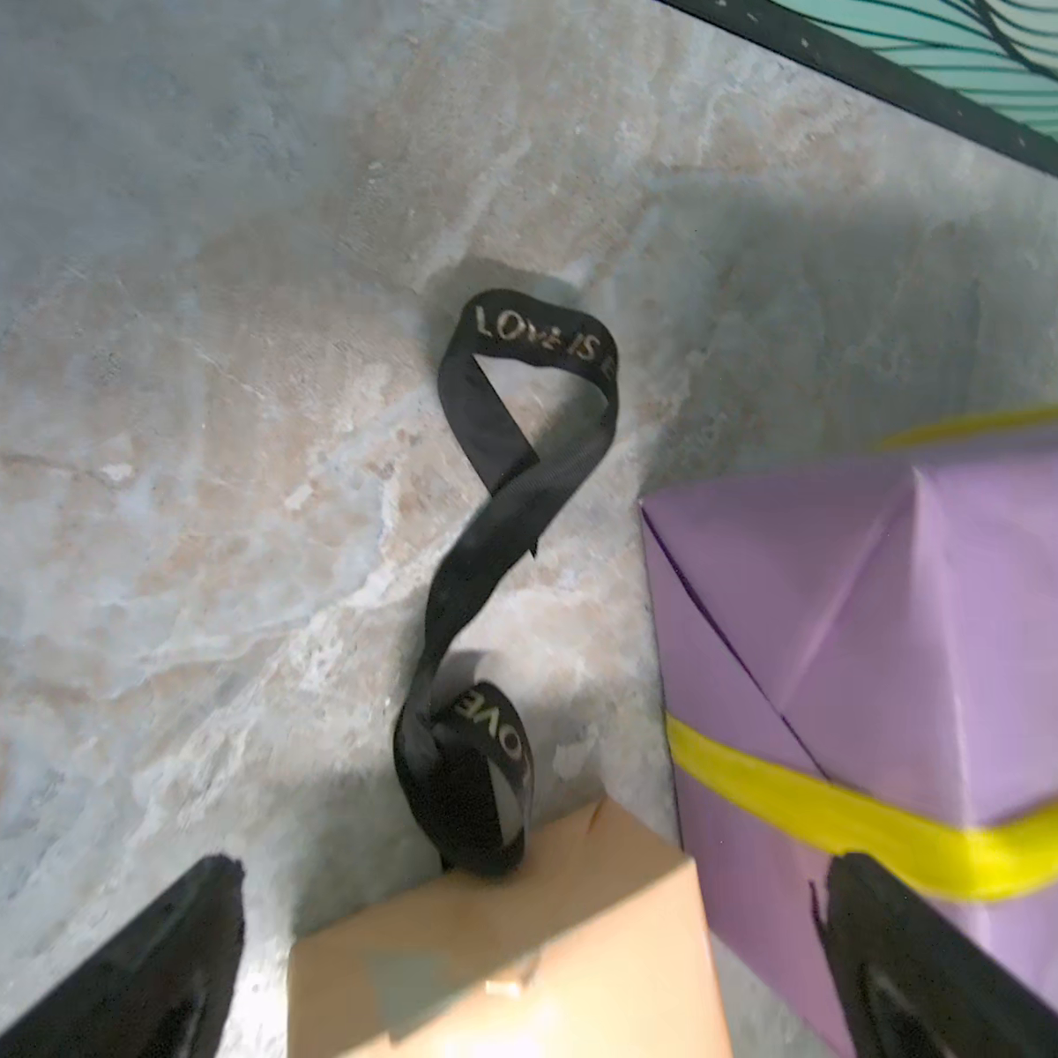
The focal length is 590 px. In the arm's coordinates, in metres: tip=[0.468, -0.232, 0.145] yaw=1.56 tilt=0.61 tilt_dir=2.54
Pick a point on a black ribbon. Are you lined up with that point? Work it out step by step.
Black ribbon: at (458, 747)
Going straight down, the gripper lands at: (403, 700)
Gap right in the picture ≈ 0.019 m
Gap up in the picture ≈ -0.016 m
Picture right, in the arm's axes = (cos(yaw), sin(yaw)) = (cos(1.56), sin(1.56)) = (0.011, 1.000)
Picture up, in the arm's axes = (-sin(yaw), cos(yaw)) = (-1.000, 0.011)
Move = gap right × picture right + gap up × picture up = 0.019 × (0.011, 1.000) + (-0.016) × (-1.000, 0.011) = (0.016, 0.019) m
Goal = tip + move = (0.468, -0.232) + (0.016, 0.019) = (0.484, -0.213) m
Distance to move = √(0.016² + 0.019²) = 0.025 m
Lined up (within 0.02 m)? 0.025 ≥ 0.02, so no
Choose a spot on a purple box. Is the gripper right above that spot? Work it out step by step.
Purple box: at (923, 629)
Going straight down, the gripper lands at: (403, 700)
Gap right in the picture ≈ 0.102 m
Gap up in the picture ≈ 0.031 m
Picture right, in the arm's axes = (cos(yaw), sin(yaw)) = (cos(1.56), sin(1.56)) = (0.011, 1.000)
Picture up, in the arm's axes = (-sin(yaw), cos(yaw)) = (-1.000, 0.011)
Move = gap right × picture right + gap up × picture up = 0.102 × (0.011, 1.000) + 0.031 × (-1.000, 0.011) = (-0.030, 0.102) m
Goal = tip + move = (0.468, -0.232) + (-0.030, 0.102) = (0.438, -0.130) m
Distance to move = √((-0.030)² + 0.102²) = 0.106 m
Lined up (within 0.02 m)? 0.106 ≥ 0.02, so no
